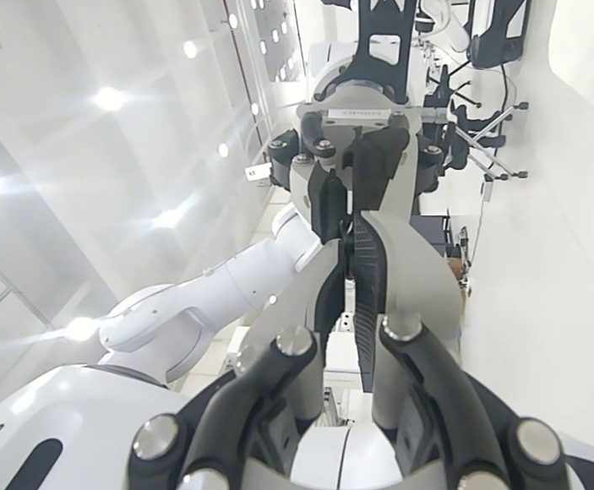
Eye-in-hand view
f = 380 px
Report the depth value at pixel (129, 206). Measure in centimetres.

542.7cm

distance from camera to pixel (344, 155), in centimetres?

19.3cm

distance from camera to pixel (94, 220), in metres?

5.045m

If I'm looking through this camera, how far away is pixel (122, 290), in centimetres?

545.8cm

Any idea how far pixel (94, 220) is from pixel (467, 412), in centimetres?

556.6cm

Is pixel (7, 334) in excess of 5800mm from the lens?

No

